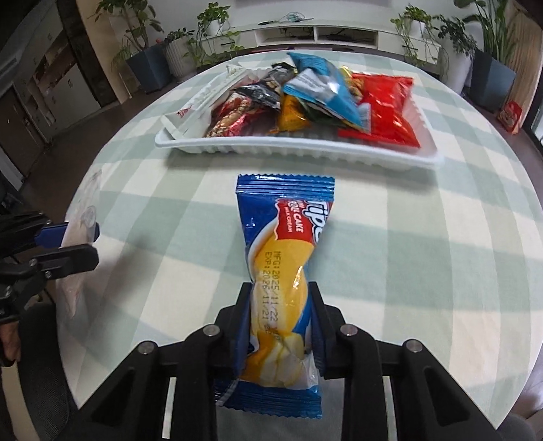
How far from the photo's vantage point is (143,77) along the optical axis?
1.682 m

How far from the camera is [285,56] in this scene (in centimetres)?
37.4

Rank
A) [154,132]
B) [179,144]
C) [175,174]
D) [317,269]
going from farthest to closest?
[154,132]
[175,174]
[179,144]
[317,269]

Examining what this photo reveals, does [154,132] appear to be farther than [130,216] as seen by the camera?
Yes

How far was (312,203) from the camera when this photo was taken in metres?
0.121

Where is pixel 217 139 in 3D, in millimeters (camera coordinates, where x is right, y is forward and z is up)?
(-45, 172, 68)

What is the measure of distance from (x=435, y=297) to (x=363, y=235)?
67mm

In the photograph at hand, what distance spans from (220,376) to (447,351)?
131 mm

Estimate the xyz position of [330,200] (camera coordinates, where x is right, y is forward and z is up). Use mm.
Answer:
(33, 122, 11)

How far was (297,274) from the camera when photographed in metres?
0.099

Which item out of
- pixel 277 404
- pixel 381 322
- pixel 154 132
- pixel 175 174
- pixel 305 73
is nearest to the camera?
pixel 277 404

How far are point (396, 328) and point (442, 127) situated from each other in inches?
9.75

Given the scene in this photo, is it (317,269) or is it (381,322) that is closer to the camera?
(381,322)

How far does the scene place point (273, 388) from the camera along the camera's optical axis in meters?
0.078

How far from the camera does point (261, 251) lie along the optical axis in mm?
108

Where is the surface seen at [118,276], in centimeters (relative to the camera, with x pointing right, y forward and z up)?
(-13.1, 15.1, -4.5)

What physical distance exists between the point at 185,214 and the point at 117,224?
8.6cm

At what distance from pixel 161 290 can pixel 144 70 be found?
2.500m

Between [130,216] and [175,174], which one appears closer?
[130,216]

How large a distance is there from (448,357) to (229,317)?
0.133m

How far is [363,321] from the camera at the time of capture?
109 mm

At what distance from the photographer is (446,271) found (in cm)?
11.3

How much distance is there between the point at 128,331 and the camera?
0.123 metres
